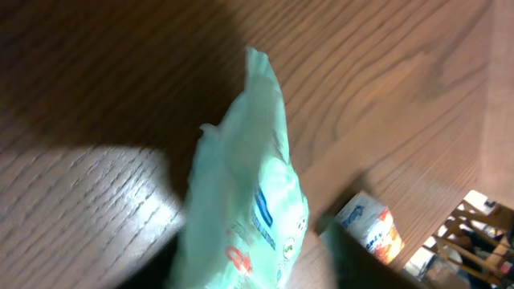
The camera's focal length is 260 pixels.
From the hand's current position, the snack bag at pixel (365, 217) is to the right.
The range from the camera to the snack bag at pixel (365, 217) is one hundred ninety millimetres.
